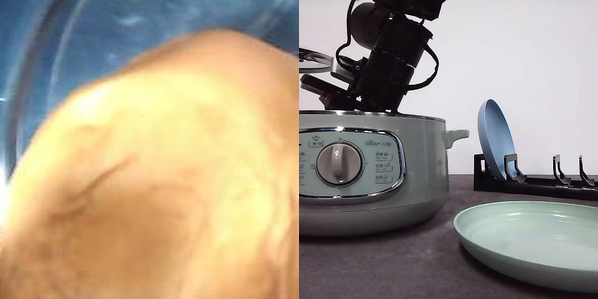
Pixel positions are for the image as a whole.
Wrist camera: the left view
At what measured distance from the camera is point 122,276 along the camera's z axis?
3.56 inches

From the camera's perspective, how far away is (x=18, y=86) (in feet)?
0.572

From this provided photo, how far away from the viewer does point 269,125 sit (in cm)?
10.2

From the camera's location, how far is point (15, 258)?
0.096m

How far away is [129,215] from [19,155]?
0.261 ft

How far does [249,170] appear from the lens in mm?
96

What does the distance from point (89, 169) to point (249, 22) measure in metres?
0.085

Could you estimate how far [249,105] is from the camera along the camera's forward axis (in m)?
0.102

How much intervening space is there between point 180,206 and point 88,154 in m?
0.016

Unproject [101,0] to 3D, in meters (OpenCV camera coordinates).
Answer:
(-0.013, -0.039, 0.170)

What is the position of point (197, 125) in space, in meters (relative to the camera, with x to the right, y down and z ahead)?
(0.007, -0.004, 0.098)

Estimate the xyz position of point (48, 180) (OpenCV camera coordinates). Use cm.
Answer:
(-1.5, 0.4, 9.9)

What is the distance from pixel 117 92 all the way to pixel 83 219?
0.020m

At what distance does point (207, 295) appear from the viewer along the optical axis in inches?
3.52

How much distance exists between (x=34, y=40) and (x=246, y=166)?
0.093m

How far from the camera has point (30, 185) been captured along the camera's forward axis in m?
0.100

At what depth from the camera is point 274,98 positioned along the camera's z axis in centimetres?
10.7
